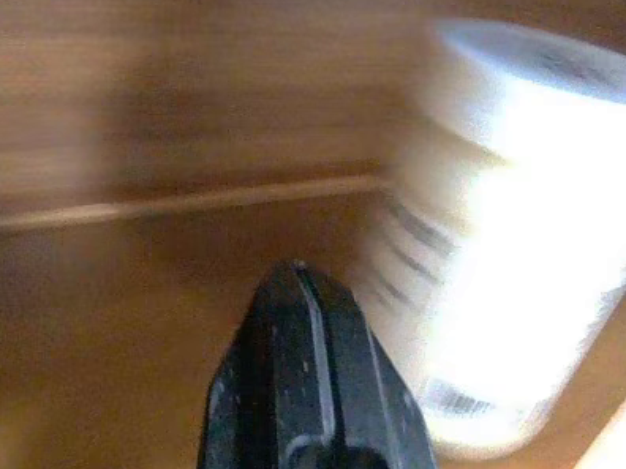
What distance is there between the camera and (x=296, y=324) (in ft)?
0.27

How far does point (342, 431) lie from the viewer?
69mm

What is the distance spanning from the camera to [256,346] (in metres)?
0.08

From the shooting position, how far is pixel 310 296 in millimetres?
91

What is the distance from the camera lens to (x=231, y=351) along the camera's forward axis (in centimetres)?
8.7

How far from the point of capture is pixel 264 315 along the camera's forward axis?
0.281ft
